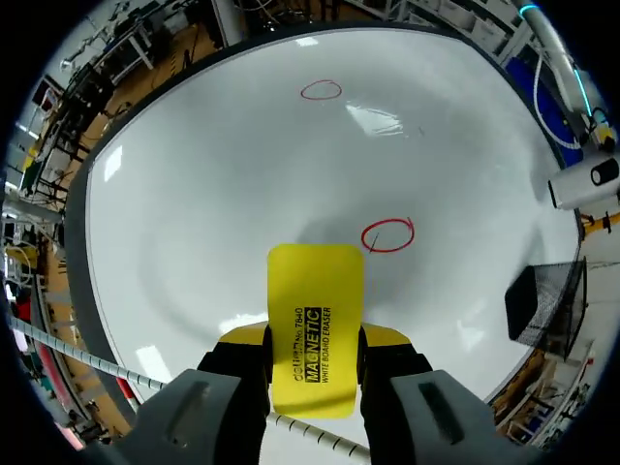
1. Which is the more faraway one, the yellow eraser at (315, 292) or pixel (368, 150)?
Pixel (368, 150).
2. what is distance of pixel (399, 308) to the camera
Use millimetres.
146 mm.
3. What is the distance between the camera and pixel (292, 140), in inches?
6.5 in.
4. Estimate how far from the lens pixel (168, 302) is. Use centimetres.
14.5 cm.
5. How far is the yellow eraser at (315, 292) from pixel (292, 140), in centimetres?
13.6 cm.
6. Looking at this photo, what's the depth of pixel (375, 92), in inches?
6.9 in.
